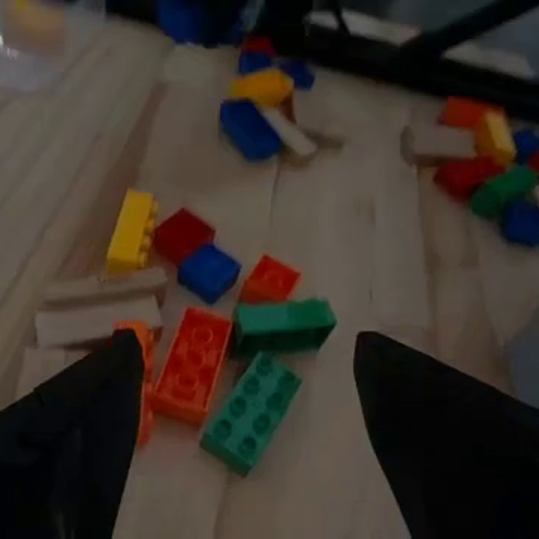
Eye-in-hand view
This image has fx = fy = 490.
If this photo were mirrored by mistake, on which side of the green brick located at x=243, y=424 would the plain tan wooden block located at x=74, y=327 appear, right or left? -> right
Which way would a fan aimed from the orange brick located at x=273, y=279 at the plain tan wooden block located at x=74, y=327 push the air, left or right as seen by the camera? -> left
